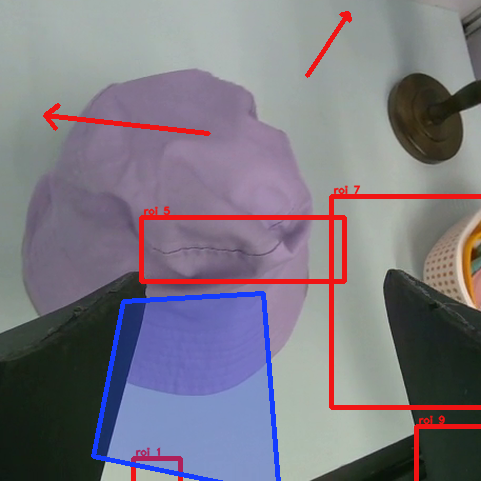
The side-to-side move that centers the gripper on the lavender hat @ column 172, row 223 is 1.9 inches to the left.
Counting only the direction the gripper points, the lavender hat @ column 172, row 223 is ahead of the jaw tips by 2.1 inches.
